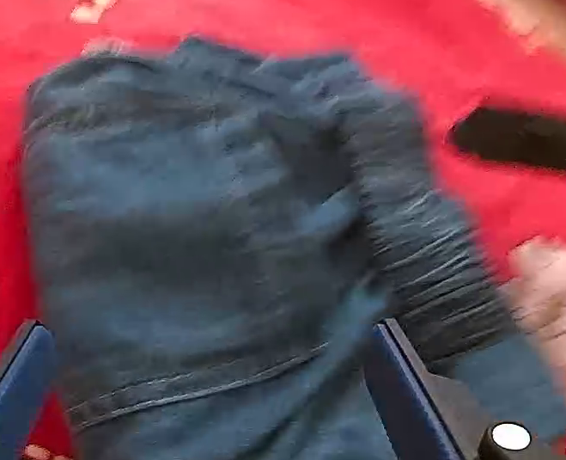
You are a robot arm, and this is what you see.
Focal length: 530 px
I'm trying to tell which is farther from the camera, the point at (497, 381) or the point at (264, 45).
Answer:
the point at (264, 45)
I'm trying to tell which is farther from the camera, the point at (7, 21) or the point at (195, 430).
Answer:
the point at (7, 21)
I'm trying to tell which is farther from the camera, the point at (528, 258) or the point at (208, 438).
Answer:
the point at (528, 258)
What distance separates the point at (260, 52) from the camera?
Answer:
approx. 292 mm
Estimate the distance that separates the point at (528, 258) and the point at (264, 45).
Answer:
approx. 191 mm
